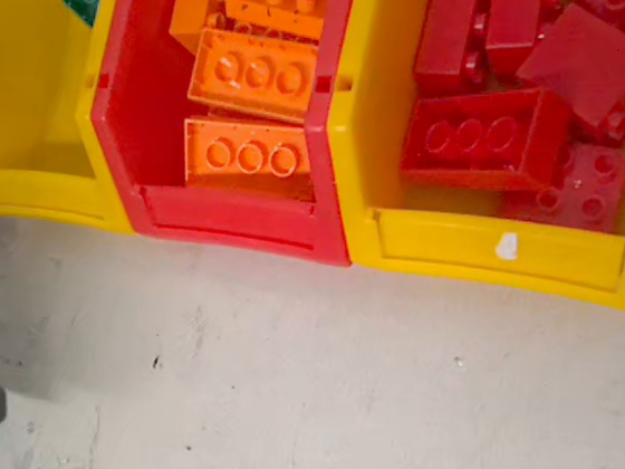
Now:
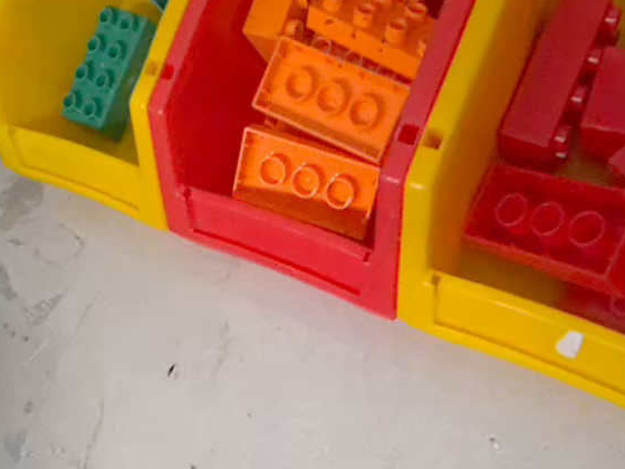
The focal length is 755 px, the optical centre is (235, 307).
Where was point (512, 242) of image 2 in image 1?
[442, 166]
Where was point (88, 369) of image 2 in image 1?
[81, 378]
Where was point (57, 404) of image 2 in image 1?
[57, 418]
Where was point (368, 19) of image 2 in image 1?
out of view
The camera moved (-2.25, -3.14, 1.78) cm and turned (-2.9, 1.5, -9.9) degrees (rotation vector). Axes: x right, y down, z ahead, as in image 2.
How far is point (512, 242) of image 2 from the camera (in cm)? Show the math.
Match in image 1: (442, 166)
Lens distortion: small, but non-square pixels can throw off triangulation
Estimated depth ≈ 29.9 cm
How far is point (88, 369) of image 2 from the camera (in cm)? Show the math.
Match in image 1: (81, 378)
Lens distortion: small
Without the rotation = (81, 378) rotated by (2.9, -1.5, 9.9) degrees = (54, 311)
Parallax in y = 311 − 369 = -58 px
Pixels from centre = 311 − 307 = 4 px
Depth = (focal length × move down − pixels from centre × move ahead) ÷ parallax = (755 × (-3.14) − 4 × 1.78) ÷ (-58) = (-2370.7 − 7.12) ÷ (-58) = -2377.82 ÷ (-58) = 41.0 cm
